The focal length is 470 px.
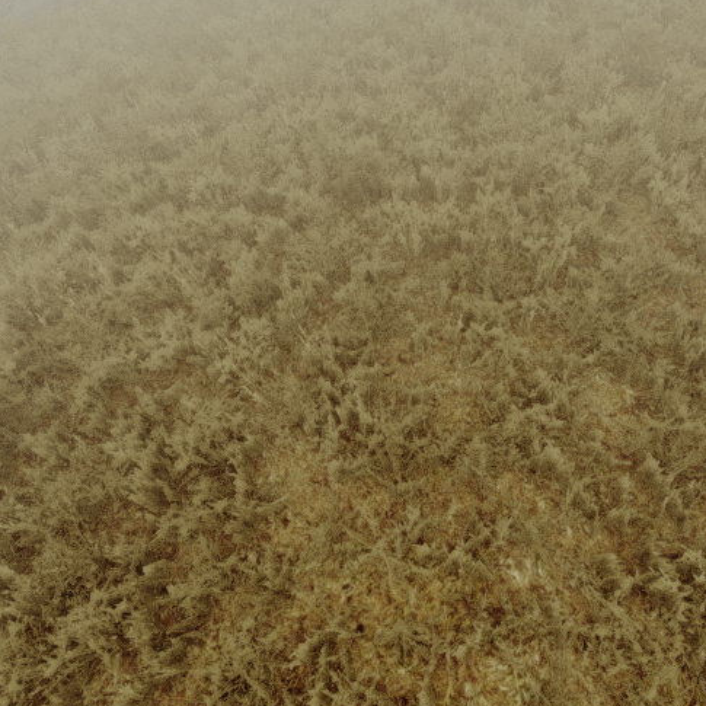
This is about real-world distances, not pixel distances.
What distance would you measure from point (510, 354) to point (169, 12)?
1192cm

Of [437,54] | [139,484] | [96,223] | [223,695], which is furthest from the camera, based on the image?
[437,54]

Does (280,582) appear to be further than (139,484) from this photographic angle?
No

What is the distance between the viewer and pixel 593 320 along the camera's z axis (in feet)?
13.1

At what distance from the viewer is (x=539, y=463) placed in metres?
3.65

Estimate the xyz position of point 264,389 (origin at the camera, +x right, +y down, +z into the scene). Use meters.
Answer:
(-0.84, 0.33, 4.62)

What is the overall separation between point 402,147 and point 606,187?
2635 mm

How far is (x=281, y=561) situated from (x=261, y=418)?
128 centimetres

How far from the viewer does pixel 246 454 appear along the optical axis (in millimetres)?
4240

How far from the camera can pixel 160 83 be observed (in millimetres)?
7973

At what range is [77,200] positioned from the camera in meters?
6.66

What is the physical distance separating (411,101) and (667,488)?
235 inches

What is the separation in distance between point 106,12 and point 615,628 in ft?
44.8

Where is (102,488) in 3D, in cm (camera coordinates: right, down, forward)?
(-213, 114, 426)

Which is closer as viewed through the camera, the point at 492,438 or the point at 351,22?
the point at 492,438

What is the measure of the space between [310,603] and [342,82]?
7.37 meters

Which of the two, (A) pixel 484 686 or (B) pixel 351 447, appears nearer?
(A) pixel 484 686

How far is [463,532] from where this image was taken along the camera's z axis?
3.40 m

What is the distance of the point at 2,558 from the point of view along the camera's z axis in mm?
4289

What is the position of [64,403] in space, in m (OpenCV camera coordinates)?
(-2.96, 0.50, 5.09)

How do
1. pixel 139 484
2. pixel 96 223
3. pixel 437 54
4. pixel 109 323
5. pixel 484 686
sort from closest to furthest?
pixel 484 686 → pixel 139 484 → pixel 109 323 → pixel 96 223 → pixel 437 54

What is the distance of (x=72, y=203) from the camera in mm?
6488

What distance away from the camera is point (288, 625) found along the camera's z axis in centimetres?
358
